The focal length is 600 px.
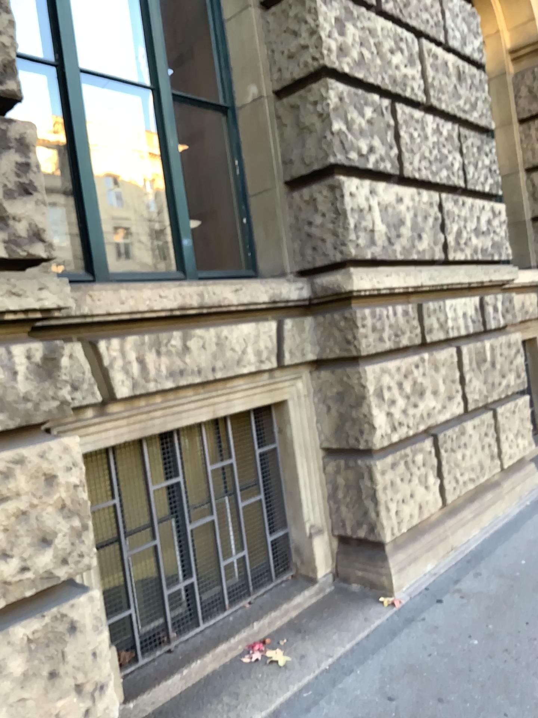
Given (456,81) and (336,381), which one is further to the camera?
(456,81)

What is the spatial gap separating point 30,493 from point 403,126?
10.0 feet

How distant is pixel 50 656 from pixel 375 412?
2020 millimetres

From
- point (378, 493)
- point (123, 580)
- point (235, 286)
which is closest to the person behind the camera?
point (123, 580)

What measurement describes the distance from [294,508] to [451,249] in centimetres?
198

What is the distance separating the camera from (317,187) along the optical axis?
3.26 m

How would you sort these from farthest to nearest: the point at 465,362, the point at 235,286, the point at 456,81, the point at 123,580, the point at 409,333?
the point at 456,81 > the point at 465,362 > the point at 409,333 > the point at 235,286 > the point at 123,580

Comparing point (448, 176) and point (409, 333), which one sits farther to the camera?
point (448, 176)

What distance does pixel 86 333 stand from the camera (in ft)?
7.68

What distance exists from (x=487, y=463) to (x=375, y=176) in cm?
218

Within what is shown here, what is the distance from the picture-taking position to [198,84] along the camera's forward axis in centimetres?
439

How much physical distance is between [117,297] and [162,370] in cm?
43

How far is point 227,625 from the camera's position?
9.59 ft

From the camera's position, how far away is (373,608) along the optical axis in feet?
10.1

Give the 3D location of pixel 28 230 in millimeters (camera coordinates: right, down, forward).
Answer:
(-751, -379, 1881)

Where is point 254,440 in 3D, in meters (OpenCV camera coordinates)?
(-0.07, 0.48, 3.25)

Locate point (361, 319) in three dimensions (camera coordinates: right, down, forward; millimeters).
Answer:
(515, -172, 3299)

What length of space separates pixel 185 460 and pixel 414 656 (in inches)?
53.1

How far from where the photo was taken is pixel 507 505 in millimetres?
4219

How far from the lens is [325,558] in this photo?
3.30m

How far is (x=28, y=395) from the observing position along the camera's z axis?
1836 millimetres

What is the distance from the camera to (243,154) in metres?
3.50

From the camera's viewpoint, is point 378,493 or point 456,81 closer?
point 378,493
